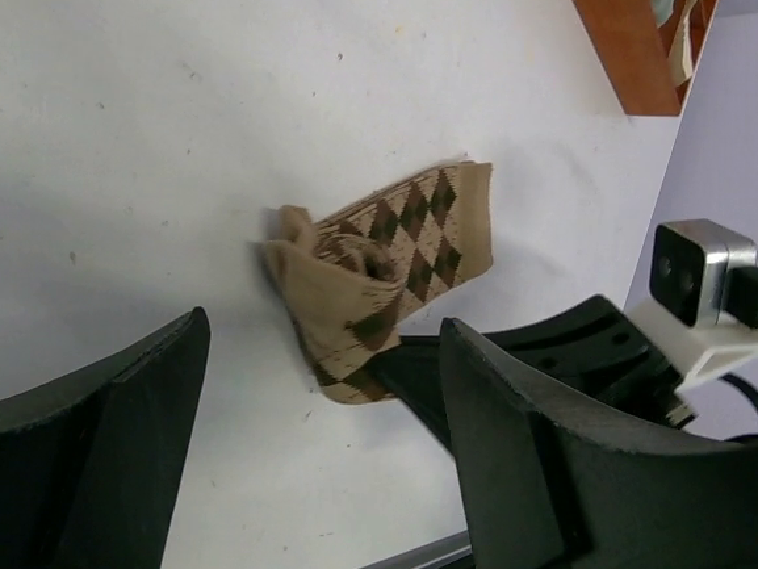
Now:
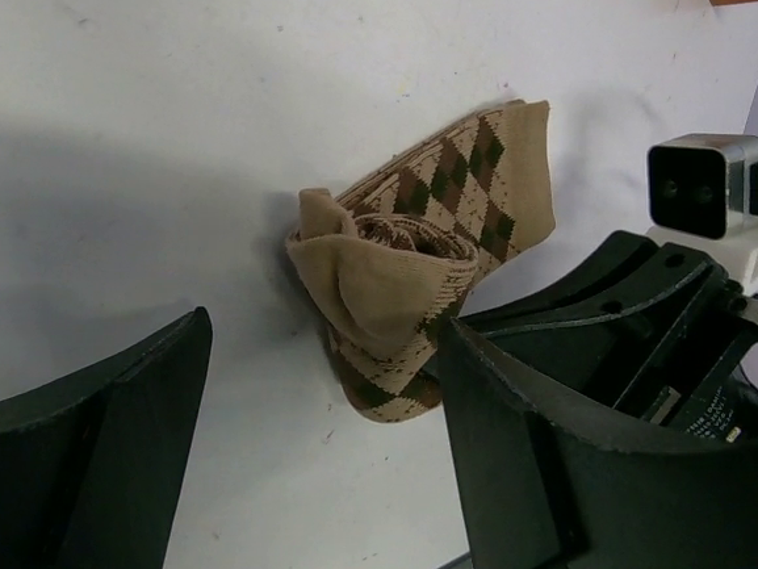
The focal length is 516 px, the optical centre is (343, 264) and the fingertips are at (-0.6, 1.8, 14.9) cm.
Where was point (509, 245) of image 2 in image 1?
[455, 274]
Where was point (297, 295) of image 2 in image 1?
[272, 289]
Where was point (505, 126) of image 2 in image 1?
[458, 179]
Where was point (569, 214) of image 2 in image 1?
[507, 257]
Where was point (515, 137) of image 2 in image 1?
[466, 188]
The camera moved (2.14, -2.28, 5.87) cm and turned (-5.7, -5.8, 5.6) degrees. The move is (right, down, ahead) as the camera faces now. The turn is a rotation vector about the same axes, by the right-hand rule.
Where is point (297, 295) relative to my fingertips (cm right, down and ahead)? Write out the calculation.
In image 1: (272, 289)
Lens distortion: small
With the camera's turn undone = (272, 289) rotated by (5.7, 5.8, -5.6) degrees = (325, 242)
Shift in y = 242 − 295 = -53 px
Pixels from centre = 242 − 264 = -22 px
Depth = (focal length × move down − pixels from centre × move ahead) ÷ shift = (516 × (-2.28) − (-22) × 5.87) ÷ (-53) = (-1176.48 − (-129.14)) ÷ (-53) = -1047.34 ÷ (-53) = 19.8 cm
Right of the camera = (x − centre x) × depth ÷ focal length = (297 − 343) × 19.8 ÷ 516 = -1.8 cm
Down from the camera = (y − centre y) × depth ÷ focal length = (295 − 264) × 19.8 ÷ 516 = 1.2 cm
From the fingertips = (right, down, depth) − fingertips = (-1.8, 1.2, 19.8) − (-0.6, 1.8, 14.9) = (-1.2, -0.6, 4.9) cm
Between the fingers? no
